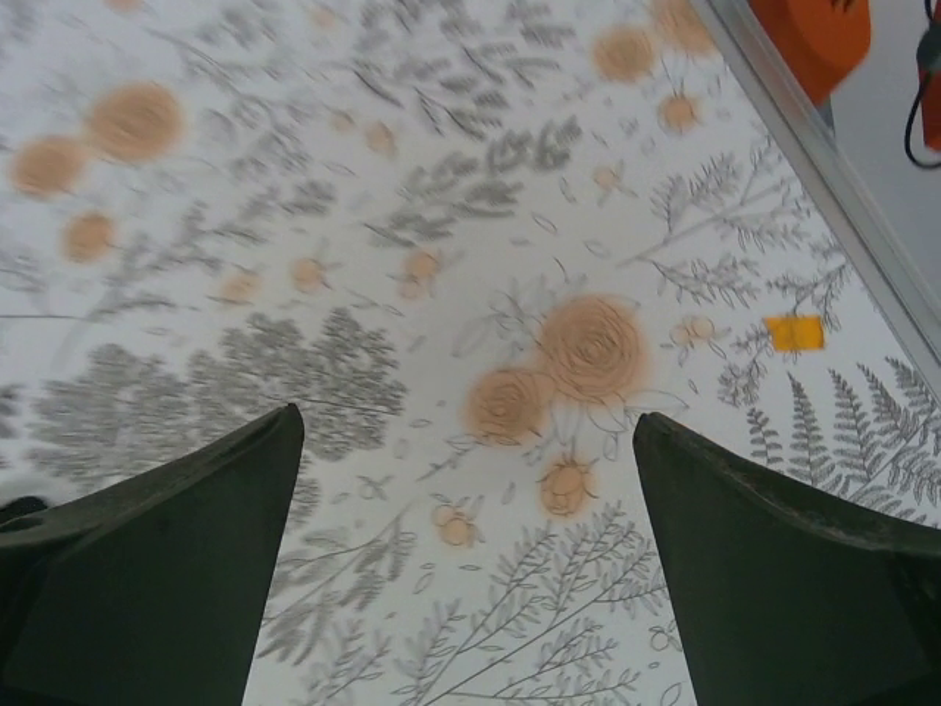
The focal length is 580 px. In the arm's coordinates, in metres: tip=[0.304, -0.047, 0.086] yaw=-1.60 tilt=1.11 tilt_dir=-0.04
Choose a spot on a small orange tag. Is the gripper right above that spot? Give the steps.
Small orange tag: at (794, 333)
Spot straight below the gripper: (467, 447)
Offset right in the image ≈ 0.138 m
Offset up in the image ≈ 0.048 m
Image right, in the arm's axes = (cos(yaw), sin(yaw)) = (cos(-1.60), sin(-1.60)) = (-0.029, -1.000)
Image up, in the arm's axes = (-sin(yaw), cos(yaw)) = (1.000, -0.029)
Move = offset right × image right + offset up × image up = 0.138 × (-0.029, -1.000) + 0.048 × (1.000, -0.029) = (0.044, -0.139) m
New position = tip + move = (0.304, -0.047) + (0.044, -0.139) = (0.348, -0.186) m
Distance to move = √(0.044² + (-0.139)²) = 0.146 m
Lined up (within 0.02 m)? 0.146 ≥ 0.02, so no
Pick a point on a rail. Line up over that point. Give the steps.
Rail: at (809, 133)
Spot straight below the gripper: (467, 447)
Offset right in the image ≈ 0.162 m
Offset up in the image ≈ 0.148 m
Image right, in the arm's axes = (cos(yaw), sin(yaw)) = (cos(-1.60), sin(-1.60)) = (-0.029, -1.000)
Image up, in the arm's axes = (-sin(yaw), cos(yaw)) = (1.000, -0.029)
Move = offset right × image right + offset up × image up = 0.162 × (-0.029, -1.000) + 0.148 × (1.000, -0.029) = (0.143, -0.166) m
New position = tip + move = (0.304, -0.047) + (0.143, -0.166) = (0.447, -0.213) m
Distance to move = √(0.143² + (-0.166)²) = 0.219 m
Lined up already (within 0.02 m)? 0.219 ≥ 0.02, so no
